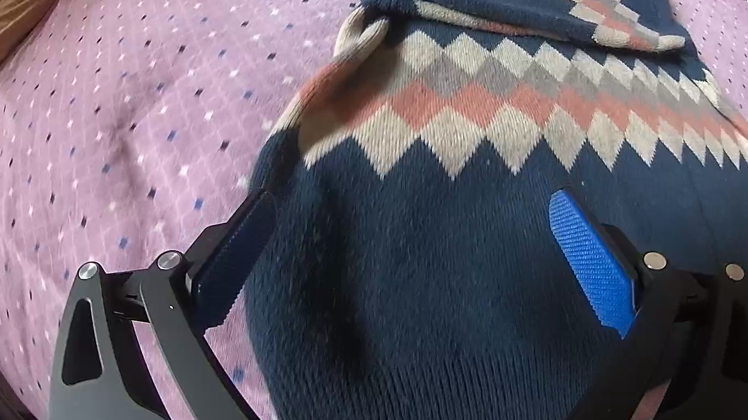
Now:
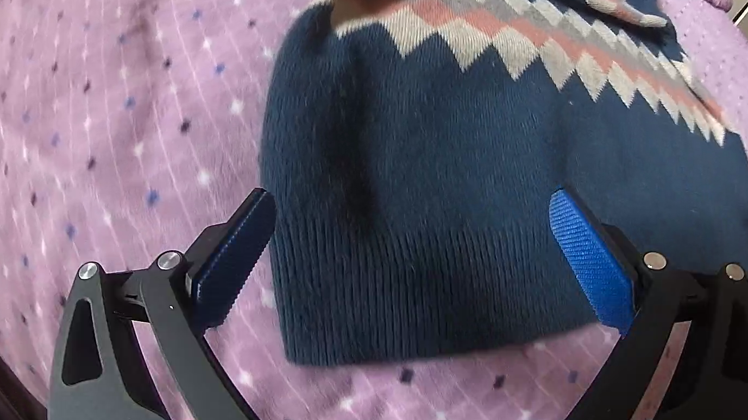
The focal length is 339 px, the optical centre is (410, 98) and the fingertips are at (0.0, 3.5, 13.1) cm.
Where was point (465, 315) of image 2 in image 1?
out of view
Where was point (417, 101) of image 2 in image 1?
[401, 226]
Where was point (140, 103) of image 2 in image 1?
[133, 241]
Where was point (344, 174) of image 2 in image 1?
[328, 321]
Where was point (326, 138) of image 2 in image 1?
[304, 289]
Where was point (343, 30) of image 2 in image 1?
[312, 156]
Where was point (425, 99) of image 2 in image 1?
[411, 222]
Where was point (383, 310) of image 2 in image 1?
out of view
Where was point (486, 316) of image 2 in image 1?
out of view
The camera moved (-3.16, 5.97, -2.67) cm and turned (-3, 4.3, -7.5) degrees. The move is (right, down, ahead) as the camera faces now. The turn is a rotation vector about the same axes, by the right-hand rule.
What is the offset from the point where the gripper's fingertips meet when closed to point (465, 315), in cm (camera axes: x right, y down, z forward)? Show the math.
In image 1: out of view, so can't triangulate
Depth ≈ 14.4 cm
Right of the camera ≈ 2.8 cm
Down from the camera ≈ 11.1 cm
From the fingertips = (right, down, depth) − fingertips = (2.8, 11.1, 14.4) − (0.0, 3.5, 13.1) = (2.8, 7.6, 1.3) cm
Is that point where the fingertips would close? no
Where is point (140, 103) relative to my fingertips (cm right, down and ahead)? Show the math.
In image 1: (133, 241)
Lens distortion: too large to triangulate
Depth ≈ 16.9 cm
Right of the camera ≈ -17.6 cm
Down from the camera ≈ 0.3 cm
From the fingertips = (right, down, depth) − fingertips = (-17.6, 0.3, 16.9) − (0.0, 3.5, 13.1) = (-17.6, -3.2, 3.8) cm
Is that point where the fingertips would close? no
